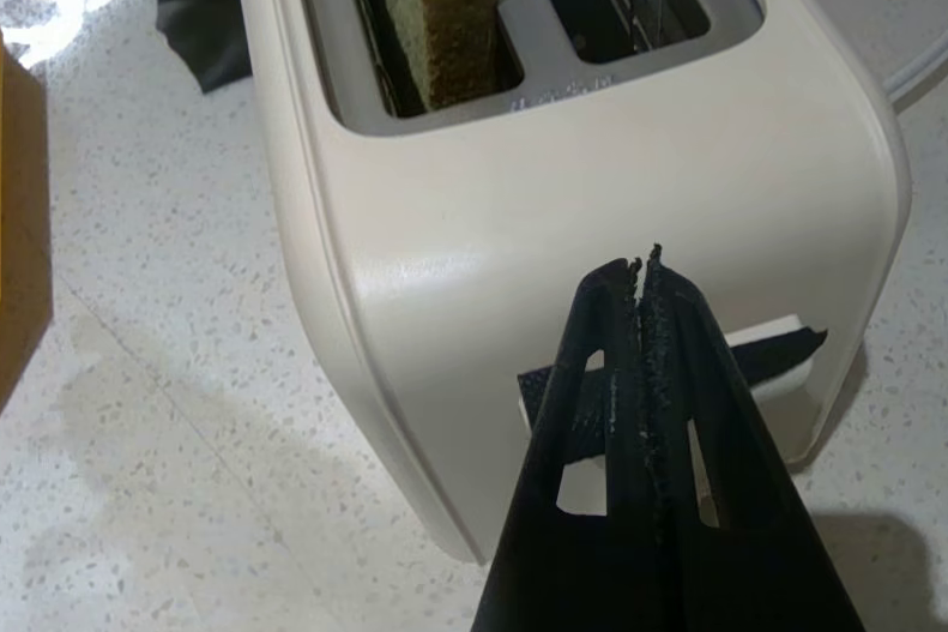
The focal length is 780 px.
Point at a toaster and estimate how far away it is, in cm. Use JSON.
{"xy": [682, 128], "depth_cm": 14.6}
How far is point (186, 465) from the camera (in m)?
0.286
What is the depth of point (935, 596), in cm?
26.2
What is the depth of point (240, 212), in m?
0.338
